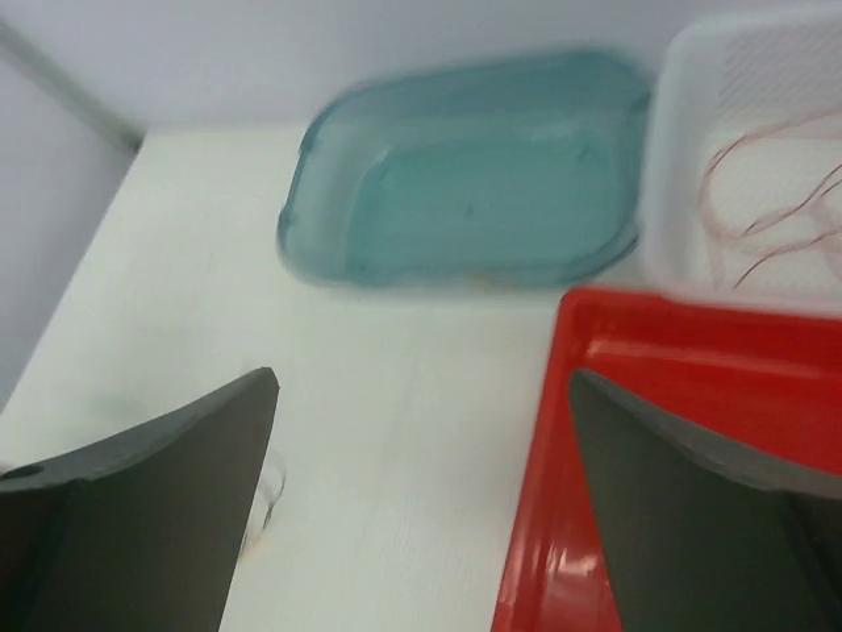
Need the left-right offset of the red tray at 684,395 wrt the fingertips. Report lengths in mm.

That's 216 mm right.

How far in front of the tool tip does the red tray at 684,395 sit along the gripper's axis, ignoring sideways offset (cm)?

13.9 cm more.

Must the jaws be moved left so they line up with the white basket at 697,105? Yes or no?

no

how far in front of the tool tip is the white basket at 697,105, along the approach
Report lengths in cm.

About 36.0 cm along the axis.

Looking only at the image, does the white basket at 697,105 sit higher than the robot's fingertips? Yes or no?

Yes.

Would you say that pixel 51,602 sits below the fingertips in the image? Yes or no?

Yes.

